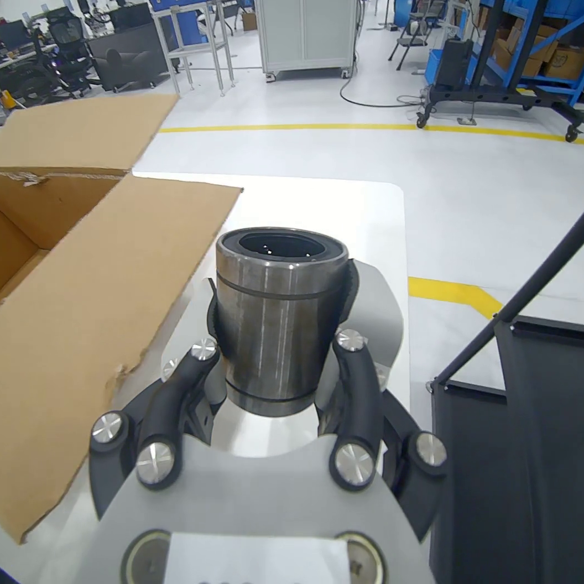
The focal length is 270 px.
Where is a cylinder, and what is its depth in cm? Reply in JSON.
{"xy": [280, 280], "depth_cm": 8.2}
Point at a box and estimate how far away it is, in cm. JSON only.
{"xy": [68, 256], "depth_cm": 18.3}
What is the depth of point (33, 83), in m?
3.362
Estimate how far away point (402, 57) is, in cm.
265.2
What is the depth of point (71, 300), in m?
0.158
